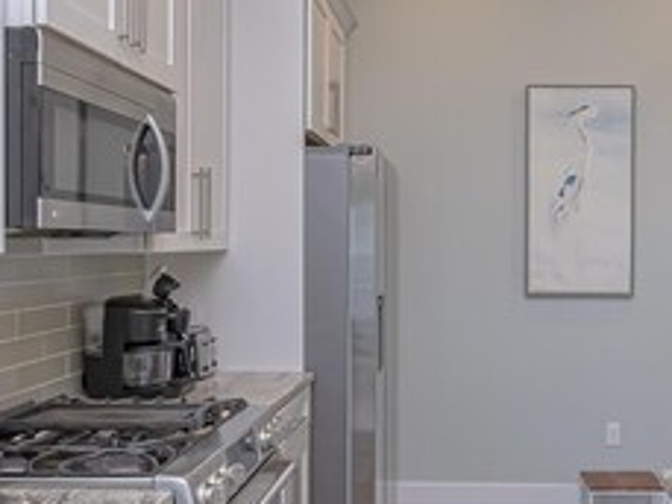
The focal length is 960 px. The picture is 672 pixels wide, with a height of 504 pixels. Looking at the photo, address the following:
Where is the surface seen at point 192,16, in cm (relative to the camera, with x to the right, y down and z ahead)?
(-44, -74, 306)

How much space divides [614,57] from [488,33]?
0.62 meters

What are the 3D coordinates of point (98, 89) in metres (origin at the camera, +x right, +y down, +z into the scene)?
(-0.50, -0.35, 2.12)

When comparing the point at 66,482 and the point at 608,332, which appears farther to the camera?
the point at 608,332

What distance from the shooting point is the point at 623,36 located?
448 centimetres

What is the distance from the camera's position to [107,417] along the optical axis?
2.49 m

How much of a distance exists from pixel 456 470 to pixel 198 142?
2.26m

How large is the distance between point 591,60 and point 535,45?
10.9 inches

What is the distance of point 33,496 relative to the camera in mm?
1854

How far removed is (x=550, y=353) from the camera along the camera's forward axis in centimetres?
455

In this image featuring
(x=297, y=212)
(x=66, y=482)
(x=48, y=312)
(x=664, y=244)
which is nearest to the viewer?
(x=66, y=482)

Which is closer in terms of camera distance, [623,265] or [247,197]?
[247,197]

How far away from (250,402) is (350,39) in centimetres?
230

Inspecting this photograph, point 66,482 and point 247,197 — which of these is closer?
point 66,482

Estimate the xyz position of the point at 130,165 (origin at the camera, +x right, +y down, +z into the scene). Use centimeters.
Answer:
(-47, -20, 231)

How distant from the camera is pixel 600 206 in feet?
14.7

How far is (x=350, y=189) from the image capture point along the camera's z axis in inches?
140

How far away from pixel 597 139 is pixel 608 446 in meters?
1.49

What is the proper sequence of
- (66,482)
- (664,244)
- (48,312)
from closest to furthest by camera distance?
(66,482)
(48,312)
(664,244)

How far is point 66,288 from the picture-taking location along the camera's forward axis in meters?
2.93

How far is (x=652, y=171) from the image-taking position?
4471 mm

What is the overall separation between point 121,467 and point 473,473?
9.56ft

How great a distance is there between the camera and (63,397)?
2820mm
